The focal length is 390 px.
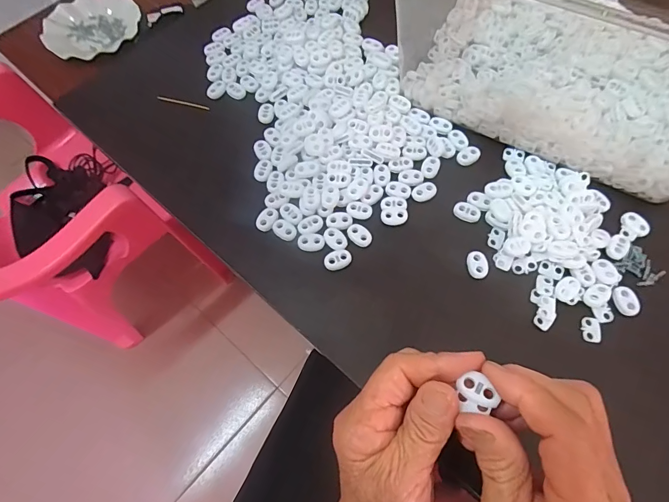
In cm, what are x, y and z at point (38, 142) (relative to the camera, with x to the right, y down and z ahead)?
(-70.2, -25.7, 92.8)

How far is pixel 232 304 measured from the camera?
1.16m

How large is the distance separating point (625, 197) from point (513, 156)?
0.10 metres

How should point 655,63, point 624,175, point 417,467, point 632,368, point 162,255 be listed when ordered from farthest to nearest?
1. point 162,255
2. point 655,63
3. point 624,175
4. point 632,368
5. point 417,467

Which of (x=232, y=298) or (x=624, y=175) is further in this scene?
(x=232, y=298)

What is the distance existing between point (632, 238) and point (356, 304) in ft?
0.76

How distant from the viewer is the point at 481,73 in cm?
37.9

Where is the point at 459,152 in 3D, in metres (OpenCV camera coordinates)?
(0.115, -0.091, 0.355)

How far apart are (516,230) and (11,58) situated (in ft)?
3.35

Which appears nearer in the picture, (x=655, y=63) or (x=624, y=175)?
(x=624, y=175)

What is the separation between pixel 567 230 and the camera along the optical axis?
1.002 ft

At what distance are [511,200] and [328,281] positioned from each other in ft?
0.55

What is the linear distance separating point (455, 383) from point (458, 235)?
0.501 ft

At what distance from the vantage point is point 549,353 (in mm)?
283

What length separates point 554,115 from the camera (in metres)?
0.33

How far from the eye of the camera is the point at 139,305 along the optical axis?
1.09 m

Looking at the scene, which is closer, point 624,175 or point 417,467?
point 417,467

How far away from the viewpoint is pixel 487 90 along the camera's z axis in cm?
35.7

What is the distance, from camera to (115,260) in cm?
84.8

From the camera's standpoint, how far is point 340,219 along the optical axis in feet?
1.09

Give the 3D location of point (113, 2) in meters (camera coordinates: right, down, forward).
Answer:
(-0.448, -0.504, 0.798)

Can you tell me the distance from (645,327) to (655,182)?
120 millimetres

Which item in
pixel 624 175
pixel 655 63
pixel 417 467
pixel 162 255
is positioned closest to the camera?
pixel 417 467
